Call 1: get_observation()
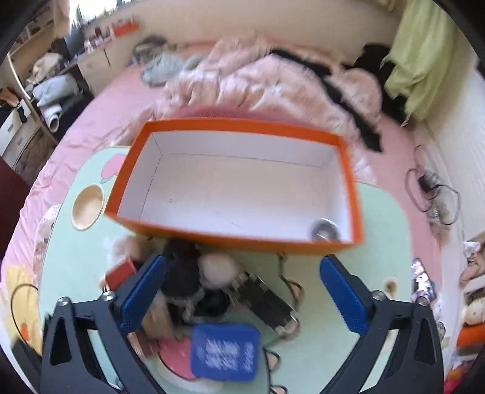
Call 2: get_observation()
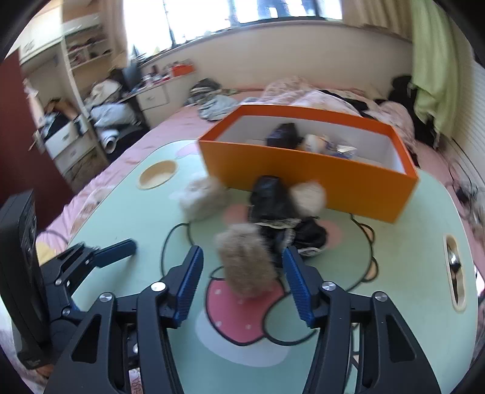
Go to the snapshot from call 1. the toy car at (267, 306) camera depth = 151 mm
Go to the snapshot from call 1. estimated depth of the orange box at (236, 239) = 144 mm
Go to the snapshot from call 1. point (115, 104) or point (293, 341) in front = point (293, 341)
